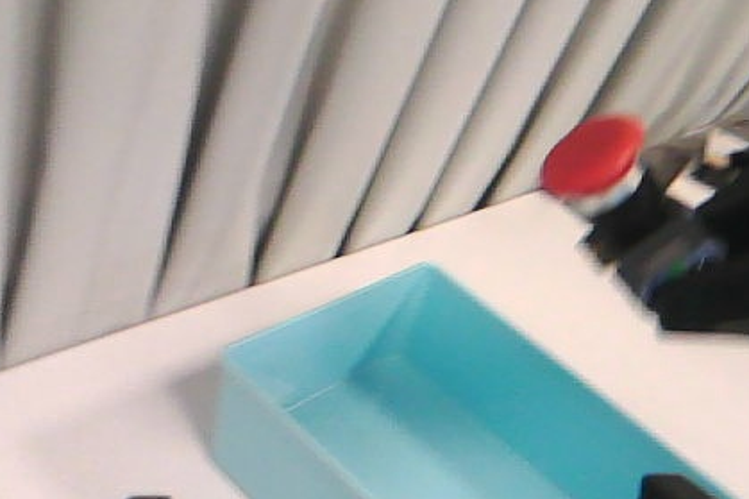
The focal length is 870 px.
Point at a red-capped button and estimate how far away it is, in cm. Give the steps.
Pixel: (597, 152)
Edges: (556, 195), (633, 118)
Apparent span = sqrt((633 - 556)**2 + (195 - 118)**2) = 109 px
True span ~ 3.5 cm
Distance from the camera = focal length * true span / apparent span = 870 * 3.5 / 109 = 27.9 cm
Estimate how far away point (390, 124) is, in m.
0.773
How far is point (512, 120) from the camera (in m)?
0.954
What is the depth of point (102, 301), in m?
0.659
